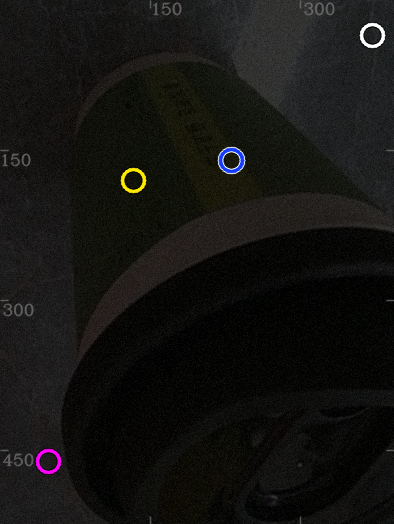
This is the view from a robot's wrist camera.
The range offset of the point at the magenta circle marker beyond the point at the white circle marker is 10.1 centimeters.
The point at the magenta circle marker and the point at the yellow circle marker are 21.5 centimeters apart.
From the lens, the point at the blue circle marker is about 13.6 centimeters away.
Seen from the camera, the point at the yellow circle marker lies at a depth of 14.4 centimeters.
